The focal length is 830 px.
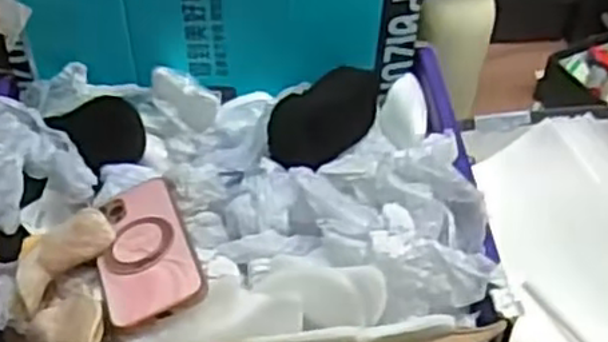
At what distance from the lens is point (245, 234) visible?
25.93 inches

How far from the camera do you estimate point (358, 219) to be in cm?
60.9

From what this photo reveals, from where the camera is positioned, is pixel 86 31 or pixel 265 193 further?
pixel 86 31

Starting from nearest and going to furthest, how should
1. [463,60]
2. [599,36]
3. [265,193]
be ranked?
[265,193]
[463,60]
[599,36]

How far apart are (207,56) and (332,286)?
0.855 feet

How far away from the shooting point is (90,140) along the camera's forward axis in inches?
28.73

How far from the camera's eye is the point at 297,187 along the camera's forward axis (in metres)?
0.650

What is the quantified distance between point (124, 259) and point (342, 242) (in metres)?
0.163

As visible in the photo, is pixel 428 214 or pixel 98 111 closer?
pixel 428 214

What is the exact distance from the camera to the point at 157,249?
24.29 inches

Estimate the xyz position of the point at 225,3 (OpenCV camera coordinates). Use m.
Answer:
(-0.067, -0.140, 0.703)

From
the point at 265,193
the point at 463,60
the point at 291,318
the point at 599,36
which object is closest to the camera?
the point at 291,318

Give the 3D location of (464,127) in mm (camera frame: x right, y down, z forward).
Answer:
(146, -39, 807)

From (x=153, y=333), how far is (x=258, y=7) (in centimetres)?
28.9

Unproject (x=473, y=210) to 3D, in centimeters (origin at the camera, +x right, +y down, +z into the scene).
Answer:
(12.1, 2.9, 63.0)

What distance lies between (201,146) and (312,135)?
4.18 inches

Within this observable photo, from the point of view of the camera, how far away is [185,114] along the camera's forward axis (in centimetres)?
74.1

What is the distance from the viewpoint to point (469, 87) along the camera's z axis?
828 mm

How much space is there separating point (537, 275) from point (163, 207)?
0.354 metres

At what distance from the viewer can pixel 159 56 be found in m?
0.737

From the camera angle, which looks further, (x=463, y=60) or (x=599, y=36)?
(x=599, y=36)

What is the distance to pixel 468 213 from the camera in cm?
63.0

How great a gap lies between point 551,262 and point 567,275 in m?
0.019
